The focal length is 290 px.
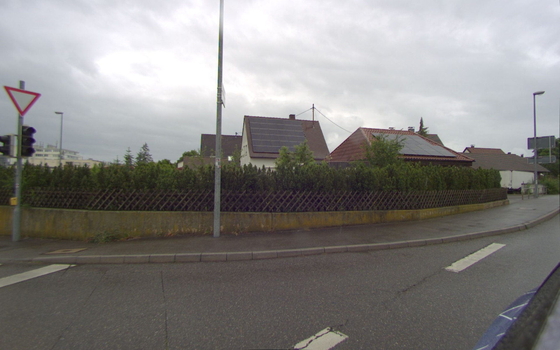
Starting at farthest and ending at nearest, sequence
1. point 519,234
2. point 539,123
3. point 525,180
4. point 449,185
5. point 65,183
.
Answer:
point 525,180 > point 539,123 > point 449,185 > point 65,183 > point 519,234

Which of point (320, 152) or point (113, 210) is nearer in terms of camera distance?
point (113, 210)

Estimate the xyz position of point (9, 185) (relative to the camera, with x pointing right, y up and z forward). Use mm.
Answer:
(-8047, -398, 8722)

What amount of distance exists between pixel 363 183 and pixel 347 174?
524 millimetres

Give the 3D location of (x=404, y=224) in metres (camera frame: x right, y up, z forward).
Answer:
(3.85, -1.53, 8.71)

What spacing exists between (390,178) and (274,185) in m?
3.81

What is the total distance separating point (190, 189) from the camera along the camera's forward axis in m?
7.93

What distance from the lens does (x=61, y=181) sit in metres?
8.54

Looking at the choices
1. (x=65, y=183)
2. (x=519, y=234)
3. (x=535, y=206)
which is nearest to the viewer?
(x=519, y=234)

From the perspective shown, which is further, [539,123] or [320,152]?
[320,152]

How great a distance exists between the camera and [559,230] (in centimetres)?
807

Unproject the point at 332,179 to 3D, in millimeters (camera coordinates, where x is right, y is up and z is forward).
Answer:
(1690, -226, 8664)

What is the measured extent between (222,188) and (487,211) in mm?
10378

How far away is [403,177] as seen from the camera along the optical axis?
9.24 meters

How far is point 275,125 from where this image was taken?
3361cm

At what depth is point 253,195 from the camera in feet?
26.0

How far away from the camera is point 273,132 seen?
3274 cm

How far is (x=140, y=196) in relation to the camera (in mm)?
8231

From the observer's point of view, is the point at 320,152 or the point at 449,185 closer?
the point at 449,185

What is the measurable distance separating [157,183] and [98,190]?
61.0 inches

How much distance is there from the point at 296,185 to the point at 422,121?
1705 inches

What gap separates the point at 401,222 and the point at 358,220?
1433mm

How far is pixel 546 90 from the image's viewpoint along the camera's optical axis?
21990mm
